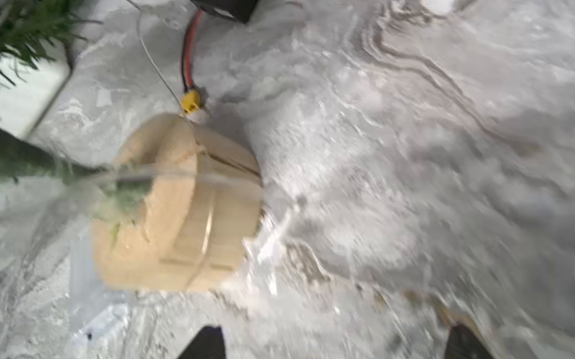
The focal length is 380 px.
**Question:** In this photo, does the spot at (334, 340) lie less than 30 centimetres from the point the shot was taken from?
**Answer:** yes

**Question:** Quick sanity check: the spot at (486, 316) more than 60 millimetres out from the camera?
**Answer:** yes

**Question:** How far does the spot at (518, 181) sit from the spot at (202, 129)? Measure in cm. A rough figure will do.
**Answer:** Measured in 3D, the distance from the spot at (202, 129) to the spot at (518, 181) is 17 centimetres.

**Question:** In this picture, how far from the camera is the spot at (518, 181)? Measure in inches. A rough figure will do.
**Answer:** Measured from the camera, the spot at (518, 181) is 6 inches away.

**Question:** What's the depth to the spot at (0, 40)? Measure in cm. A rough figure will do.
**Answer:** The distance from the camera to the spot at (0, 40) is 18 centimetres.

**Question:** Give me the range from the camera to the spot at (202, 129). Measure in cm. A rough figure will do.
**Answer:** The spot at (202, 129) is at a depth of 23 centimetres.

